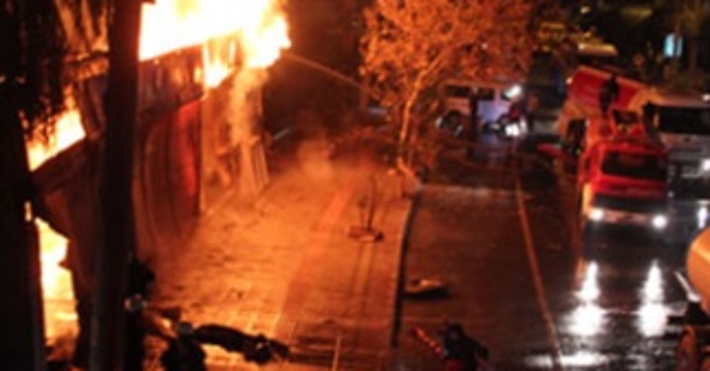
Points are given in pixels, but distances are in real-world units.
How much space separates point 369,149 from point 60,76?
23940 mm

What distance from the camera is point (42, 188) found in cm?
1351

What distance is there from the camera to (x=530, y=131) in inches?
1578

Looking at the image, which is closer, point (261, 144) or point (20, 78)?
point (20, 78)

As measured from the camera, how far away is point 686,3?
5045 centimetres

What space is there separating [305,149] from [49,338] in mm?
18960

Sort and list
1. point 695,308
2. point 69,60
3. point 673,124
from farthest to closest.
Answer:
point 673,124 > point 695,308 > point 69,60

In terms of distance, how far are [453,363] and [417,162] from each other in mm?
14717

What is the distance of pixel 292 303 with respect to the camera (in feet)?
61.2

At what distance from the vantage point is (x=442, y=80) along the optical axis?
28644 mm

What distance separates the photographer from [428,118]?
91.8ft

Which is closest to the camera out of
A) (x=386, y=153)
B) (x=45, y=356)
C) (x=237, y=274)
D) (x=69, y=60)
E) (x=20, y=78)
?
(x=20, y=78)

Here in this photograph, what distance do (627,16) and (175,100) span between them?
4101 centimetres

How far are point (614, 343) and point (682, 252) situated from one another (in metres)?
6.91

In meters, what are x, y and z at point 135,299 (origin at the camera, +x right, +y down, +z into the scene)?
(-2.49, 1.29, 13.59)

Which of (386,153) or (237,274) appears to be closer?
(237,274)

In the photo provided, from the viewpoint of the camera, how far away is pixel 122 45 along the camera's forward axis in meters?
8.66

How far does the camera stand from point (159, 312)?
55.0 ft

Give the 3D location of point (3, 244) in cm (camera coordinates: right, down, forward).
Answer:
(-383, 64, 1305)

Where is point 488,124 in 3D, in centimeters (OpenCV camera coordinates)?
(416, -189, 3751)

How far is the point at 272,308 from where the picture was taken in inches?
723

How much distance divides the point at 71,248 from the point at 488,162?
20.5 meters
